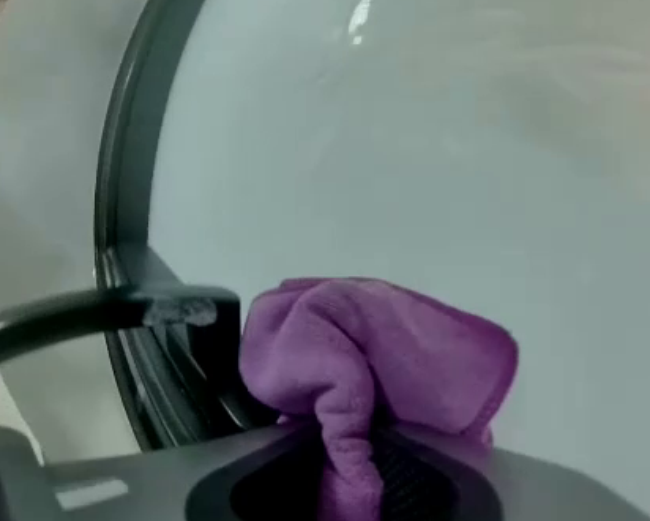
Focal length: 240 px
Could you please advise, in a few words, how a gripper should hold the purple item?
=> Pinch a thick fold firmly.
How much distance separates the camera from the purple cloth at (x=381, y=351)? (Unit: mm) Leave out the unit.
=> 88
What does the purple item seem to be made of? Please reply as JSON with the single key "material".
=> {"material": "soft fabric"}
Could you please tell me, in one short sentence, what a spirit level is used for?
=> A spirit level is used to check whether a surface is perfectly horizontal or vertical.
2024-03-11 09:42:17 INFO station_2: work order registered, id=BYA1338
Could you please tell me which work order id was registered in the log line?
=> The registered work order id is BYA1338.
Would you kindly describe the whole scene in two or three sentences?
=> A bunched-up purple cloth sits at the gripper near the bottom of the photo. Behind it is a large, pale, glossy surface with a dark curved edge on the left. A black curved part also reaches in from the left side.
